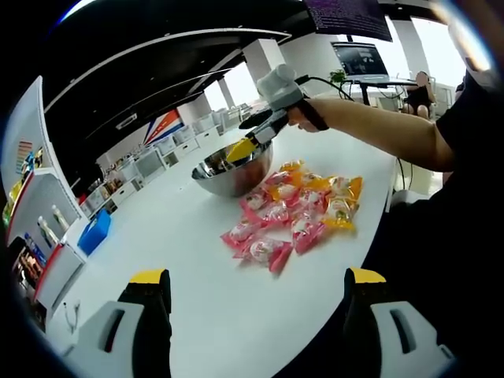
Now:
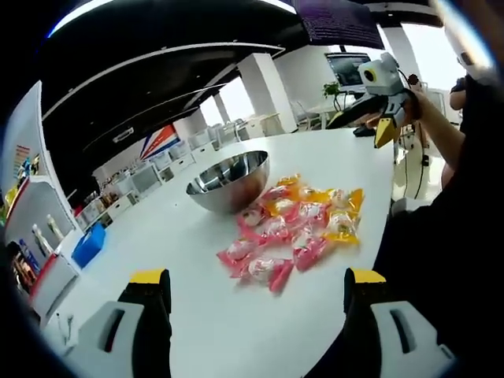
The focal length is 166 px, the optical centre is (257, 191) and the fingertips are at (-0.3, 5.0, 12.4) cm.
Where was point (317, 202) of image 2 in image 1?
[317, 189]
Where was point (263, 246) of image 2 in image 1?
[264, 228]
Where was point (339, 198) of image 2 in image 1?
[338, 185]
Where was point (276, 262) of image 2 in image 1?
[276, 244]
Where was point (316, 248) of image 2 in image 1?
[315, 232]
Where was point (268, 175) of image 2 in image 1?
[271, 161]
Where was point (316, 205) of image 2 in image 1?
[316, 192]
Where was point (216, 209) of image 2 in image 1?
[221, 192]
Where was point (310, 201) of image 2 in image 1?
[311, 187]
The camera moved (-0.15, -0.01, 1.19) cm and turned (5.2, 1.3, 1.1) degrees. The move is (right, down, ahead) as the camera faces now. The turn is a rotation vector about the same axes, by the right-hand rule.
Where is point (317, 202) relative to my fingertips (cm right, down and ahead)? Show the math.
Match in image 1: (317, 189)
Lens distortion: small
Corrected for the turn = (317, 189) rotated by (-5.2, -1.3, -1.1) degrees = (313, 203)
Shift in x = 313 - 317 = -4 px, too small to triangulate
Depth ≈ 26.9 cm
Right of the camera ≈ 10.2 cm
Down from the camera ≈ 1.9 cm
From the fingertips = (right, down, depth) - fingertips = (10.2, 1.9, 26.9) - (-0.3, 5.0, 12.4) = (10.5, -3.1, 14.5) cm
Between the fingers? no
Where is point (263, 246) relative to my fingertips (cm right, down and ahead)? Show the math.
Match in image 1: (264, 228)
Lens distortion: small
Corrected for the turn = (264, 228) rotated by (-5.2, -1.3, -1.1) degrees = (261, 244)
Shift in x = 261 - 263 = -2 px, too small to triangulate
Depth ≈ 23.7 cm
Right of the camera ≈ 0.8 cm
Down from the camera ≈ 8.1 cm
From the fingertips = (right, down, depth) - fingertips = (0.8, 8.1, 23.7) - (-0.3, 5.0, 12.4) = (1.1, 3.1, 11.3) cm
Between the fingers? no
